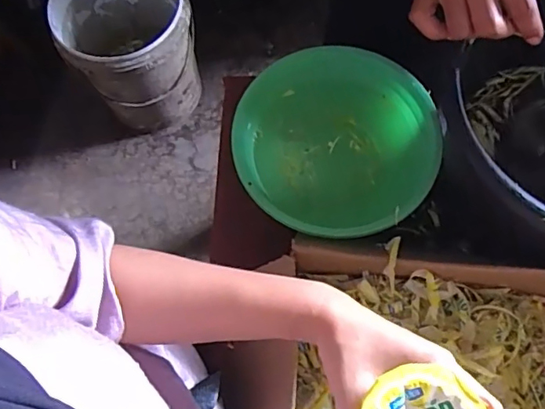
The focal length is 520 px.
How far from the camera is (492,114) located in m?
0.572

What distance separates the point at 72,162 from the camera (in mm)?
1387

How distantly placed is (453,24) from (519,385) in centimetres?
36.6

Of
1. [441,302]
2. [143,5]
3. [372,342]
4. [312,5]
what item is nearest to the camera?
[372,342]

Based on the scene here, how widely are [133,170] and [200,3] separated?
20.36 inches

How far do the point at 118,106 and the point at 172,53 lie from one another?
0.921 feet

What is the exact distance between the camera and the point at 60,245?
32.7 cm

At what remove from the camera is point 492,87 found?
57.7 cm

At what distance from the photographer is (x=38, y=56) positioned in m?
1.250

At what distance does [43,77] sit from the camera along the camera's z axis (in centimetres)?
128.6

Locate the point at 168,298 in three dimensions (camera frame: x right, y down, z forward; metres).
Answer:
(-0.070, 0.063, 0.349)

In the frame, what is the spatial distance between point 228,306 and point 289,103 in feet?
1.238

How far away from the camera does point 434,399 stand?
29.4 centimetres

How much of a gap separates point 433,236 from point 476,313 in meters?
0.123

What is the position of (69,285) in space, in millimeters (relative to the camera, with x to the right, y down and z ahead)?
(-127, 51, 325)

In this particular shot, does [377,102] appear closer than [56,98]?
Yes

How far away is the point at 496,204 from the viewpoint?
1.953ft

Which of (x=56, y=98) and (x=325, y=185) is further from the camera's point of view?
(x=56, y=98)

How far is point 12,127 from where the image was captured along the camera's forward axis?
1335mm

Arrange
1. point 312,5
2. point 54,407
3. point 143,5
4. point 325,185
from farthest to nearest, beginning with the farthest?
point 312,5 → point 143,5 → point 325,185 → point 54,407

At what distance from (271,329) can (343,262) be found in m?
0.198

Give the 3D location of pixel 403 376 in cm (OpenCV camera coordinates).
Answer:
(7.4, 9.7, 29.4)

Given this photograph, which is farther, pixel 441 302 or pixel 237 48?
pixel 237 48
